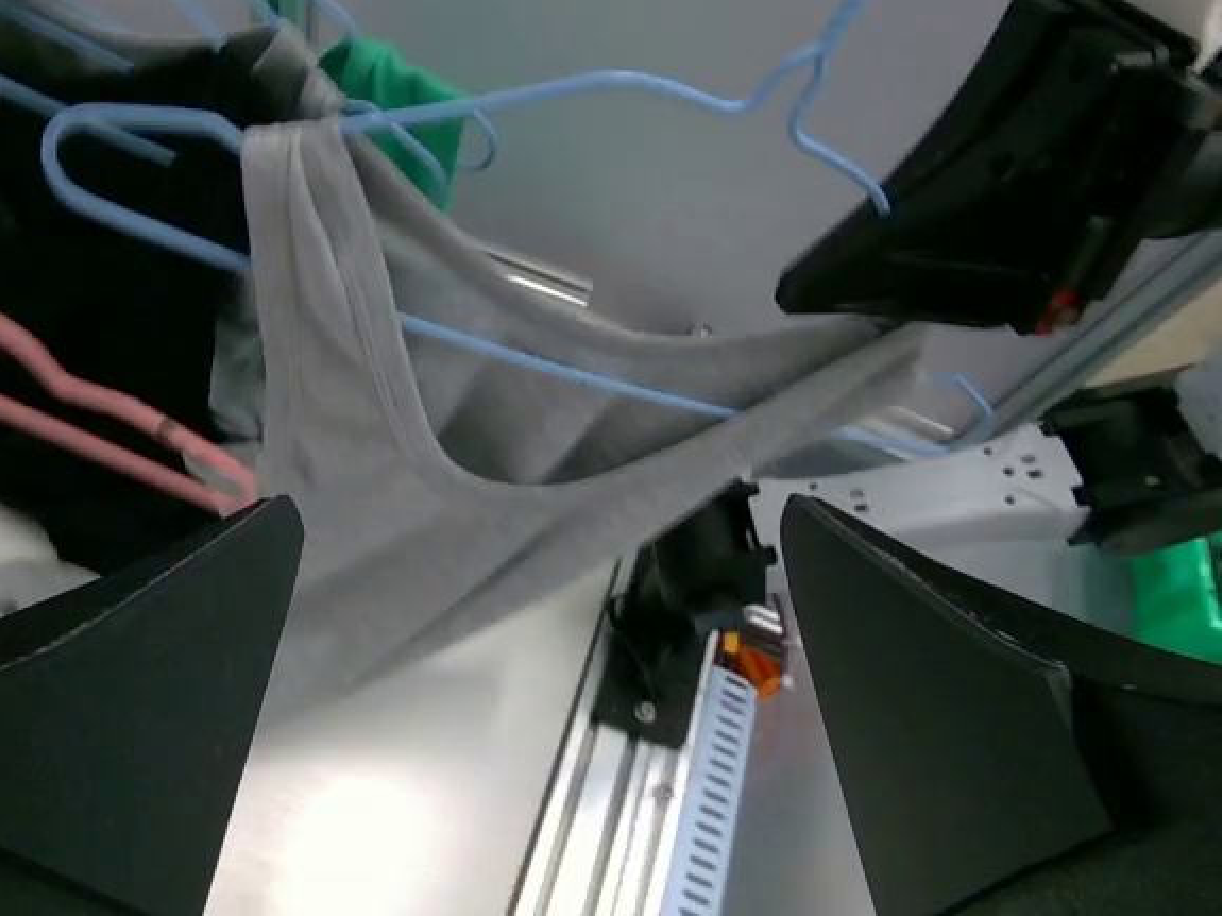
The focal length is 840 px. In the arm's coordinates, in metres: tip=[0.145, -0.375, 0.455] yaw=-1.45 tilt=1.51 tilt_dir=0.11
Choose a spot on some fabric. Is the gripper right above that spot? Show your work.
Fabric: pixel (460, 481)
Spot straight below the gripper: (376, 868)
Offset right in the image ≈ 0.005 m
Offset up in the image ≈ 0.117 m
Image right, in the arm's axes = (cos(yaw), sin(yaw)) = (cos(-1.45), sin(-1.45)) = (0.121, -0.993)
Image up, in the arm's axes = (-sin(yaw), cos(yaw)) = (0.993, 0.121)
Move = offset right × image right + offset up × image up = 0.005 × (0.121, -0.993) + 0.117 × (0.993, 0.121) = (0.117, 0.009) m
New position = tip + move = (0.145, -0.375) + (0.117, 0.009) = (0.262, -0.366) m
Length of the move = √(0.117² + 0.009²) = 0.117 m
Lined up (within 0.02 m)? 0.117 ≥ 0.02, so no
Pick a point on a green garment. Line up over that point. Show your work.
Green garment: pixel (368, 71)
Spot straight below the gripper: (376, 868)
Offset right in the image ≈ -0.059 m
Offset up in the image ≈ 0.271 m
Image right, in the arm's axes = (cos(yaw), sin(yaw)) = (cos(-1.45), sin(-1.45)) = (0.121, -0.993)
Image up, in the arm's axes = (-sin(yaw), cos(yaw)) = (0.993, 0.121)
Move = offset right × image right + offset up × image up = -0.059 × (0.121, -0.993) + 0.271 × (0.993, 0.121) = (0.262, 0.091) m
New position = tip + move = (0.145, -0.375) + (0.262, 0.091) = (0.407, -0.284) m
Length of the move = √(0.262² + 0.091²) = 0.277 m
Already lined up (within 0.02 m)? 0.277 ≥ 0.02, so no
